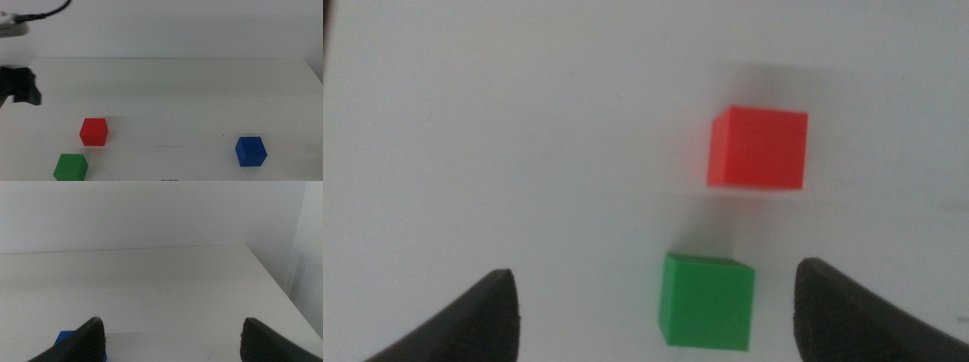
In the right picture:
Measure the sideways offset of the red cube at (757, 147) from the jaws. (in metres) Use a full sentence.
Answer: I need to move sideways to line up with the red cube at (757, 147), and the move is 0.065 metres right.
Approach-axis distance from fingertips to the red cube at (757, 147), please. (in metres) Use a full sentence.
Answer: The red cube at (757, 147) lies ahead of the gripper tips, along the gripper axis, by 0.170 metres.
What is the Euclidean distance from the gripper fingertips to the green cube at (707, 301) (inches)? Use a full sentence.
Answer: Measured from the fingertips, the green cube at (707, 301) is 6.3 inches away.
